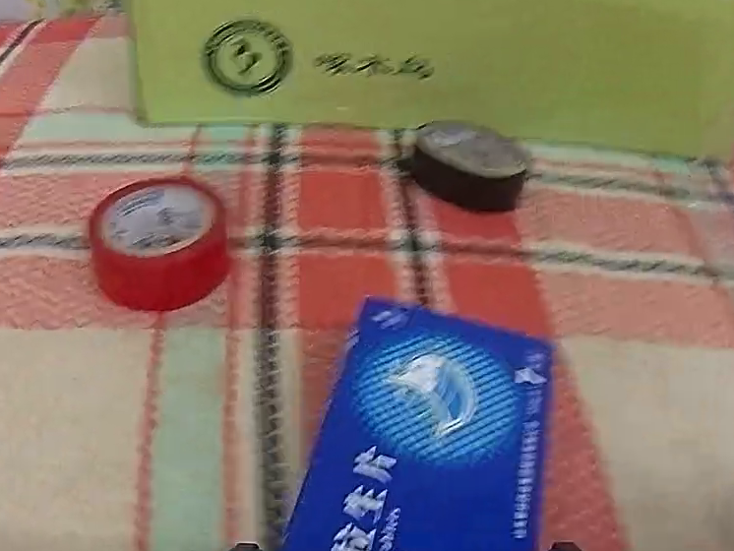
Query: Does nudging the red tape roll at (160, 245) toward the right edge of the picture mean closing in on the black tape roll at (471, 162) sideways?
A. no
B. yes
Result: B
Query: As the camera sees it, on which side, right or left, is the red tape roll at (160, 245) free to be touched without a sideways swipe also catching the black tape roll at (471, 162)?
A. right
B. left
Result: B
